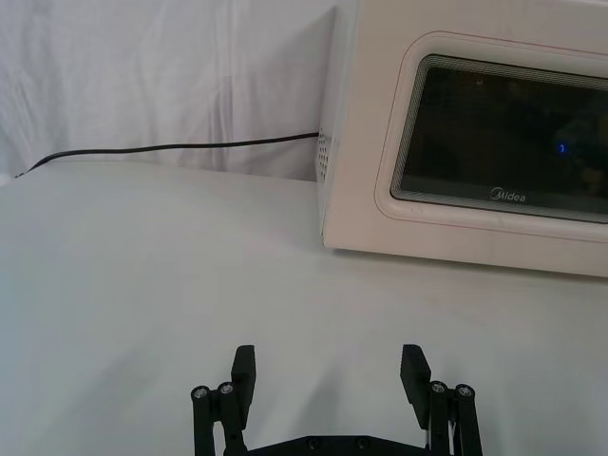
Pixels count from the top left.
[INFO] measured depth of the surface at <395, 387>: 11 inches
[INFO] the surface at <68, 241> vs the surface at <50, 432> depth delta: 6 inches
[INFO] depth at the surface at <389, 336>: 12 inches
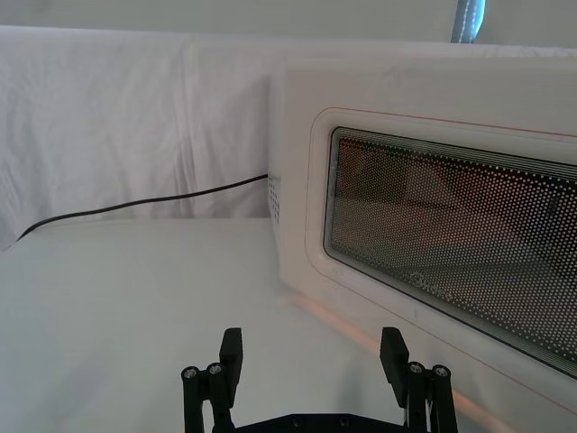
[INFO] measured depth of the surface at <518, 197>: 9 inches
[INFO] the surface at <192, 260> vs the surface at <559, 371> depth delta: 11 inches
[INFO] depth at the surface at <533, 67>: 8 inches
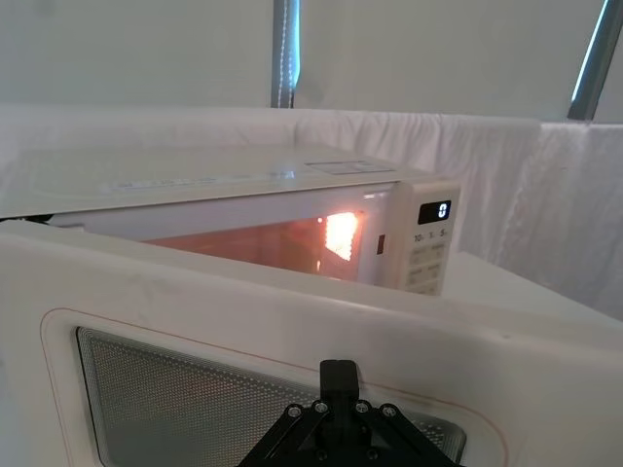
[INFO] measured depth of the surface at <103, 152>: 19 inches
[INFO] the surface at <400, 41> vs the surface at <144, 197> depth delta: 26 inches
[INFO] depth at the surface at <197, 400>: 8 inches
